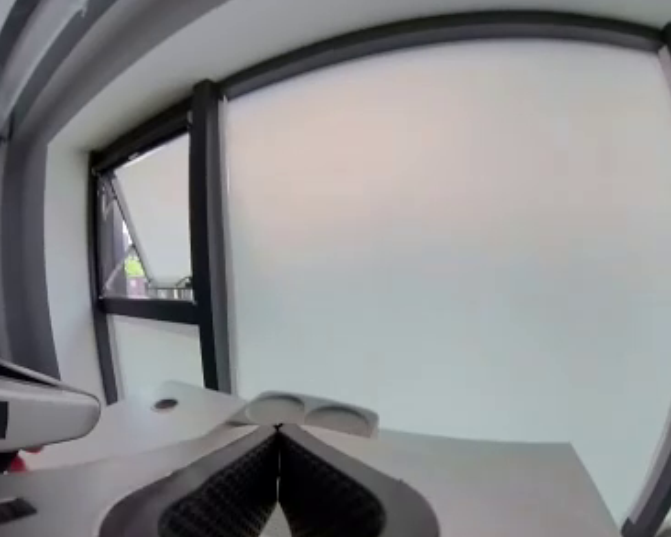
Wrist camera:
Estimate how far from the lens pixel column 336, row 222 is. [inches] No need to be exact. Its depth is about 33 in.
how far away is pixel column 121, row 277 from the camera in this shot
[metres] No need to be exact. It's 1.30 m away.
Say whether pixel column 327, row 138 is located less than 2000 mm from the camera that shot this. yes
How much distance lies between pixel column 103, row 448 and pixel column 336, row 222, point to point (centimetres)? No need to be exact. Estimated: 80 cm.
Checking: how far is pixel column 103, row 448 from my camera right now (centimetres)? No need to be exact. I'd estimate 30 cm.
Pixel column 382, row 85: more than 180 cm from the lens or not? no
